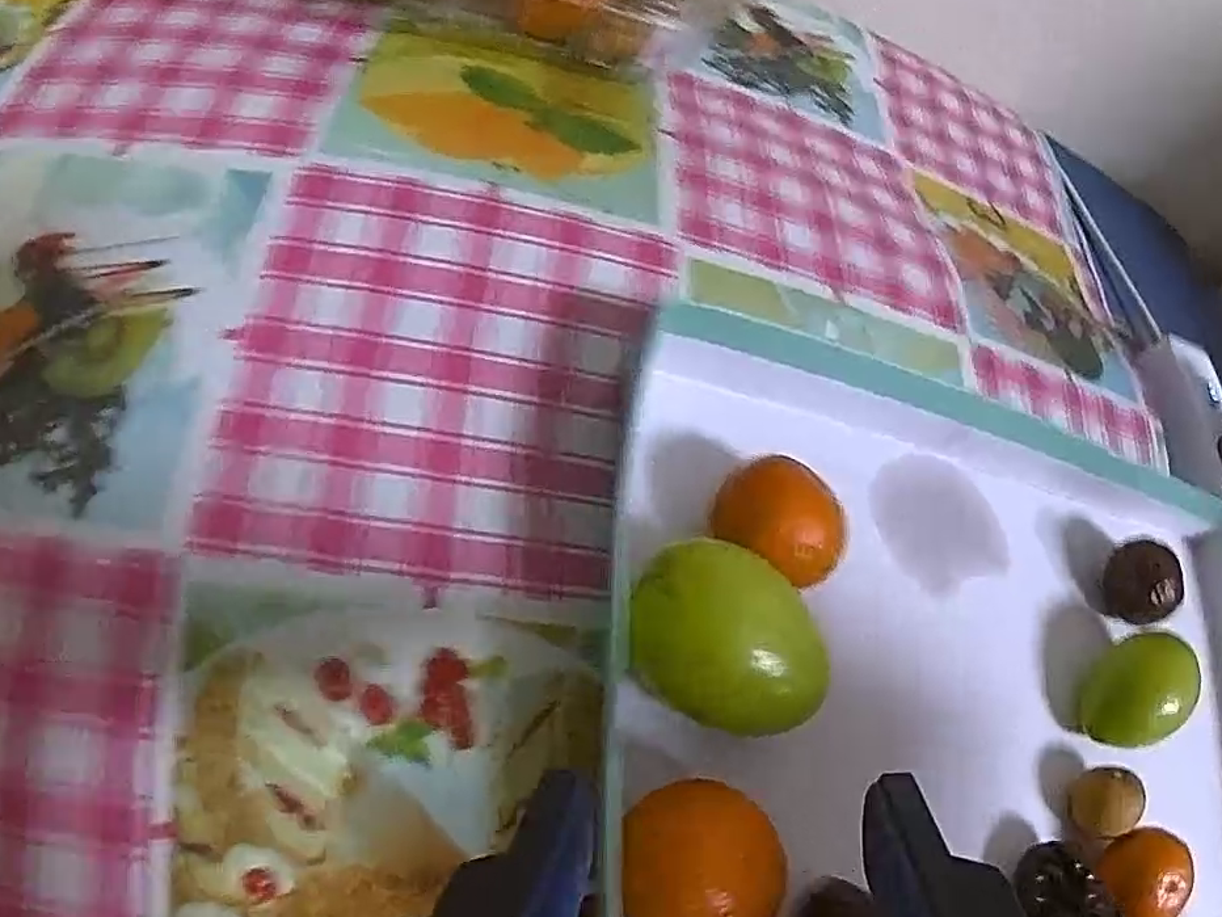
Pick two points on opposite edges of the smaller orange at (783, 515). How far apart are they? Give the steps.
Real span ≈ 3.5 cm
Opposite edges: (724, 479), (844, 552)
Span in the image = √((844 - 724)² + (552 - 479)²) = 140 px
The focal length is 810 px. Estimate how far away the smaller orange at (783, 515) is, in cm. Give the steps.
Depth = focal length × real span / span in the image = 810 × 3.5 / 140 = 20.2 cm
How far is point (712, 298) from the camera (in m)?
0.241
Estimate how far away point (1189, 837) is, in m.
0.271
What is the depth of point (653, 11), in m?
0.243
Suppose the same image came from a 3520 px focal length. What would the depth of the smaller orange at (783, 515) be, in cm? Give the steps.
Depth = focal length × real span / span in the image = 3520 × 3.5 / 140 = 88.0 cm
